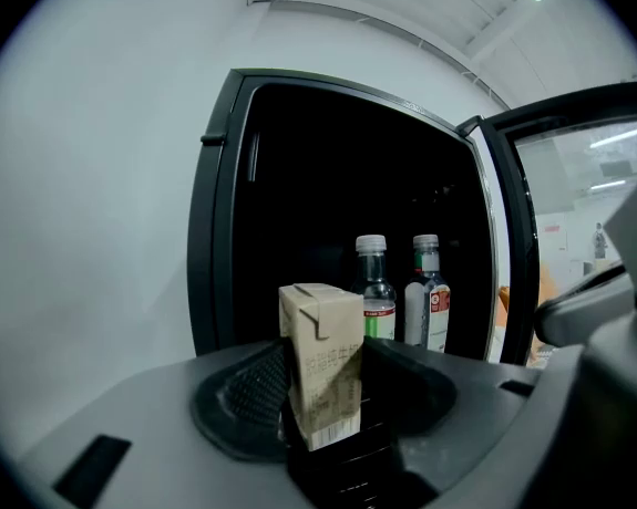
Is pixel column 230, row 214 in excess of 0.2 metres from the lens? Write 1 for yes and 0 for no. 0
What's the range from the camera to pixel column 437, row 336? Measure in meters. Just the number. 0.200
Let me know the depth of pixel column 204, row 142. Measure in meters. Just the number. 0.106
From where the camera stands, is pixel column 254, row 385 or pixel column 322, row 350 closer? pixel column 254, row 385
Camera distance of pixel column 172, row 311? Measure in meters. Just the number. 0.330
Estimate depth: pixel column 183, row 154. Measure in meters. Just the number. 0.359
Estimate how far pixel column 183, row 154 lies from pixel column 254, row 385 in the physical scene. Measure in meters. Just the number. 0.577
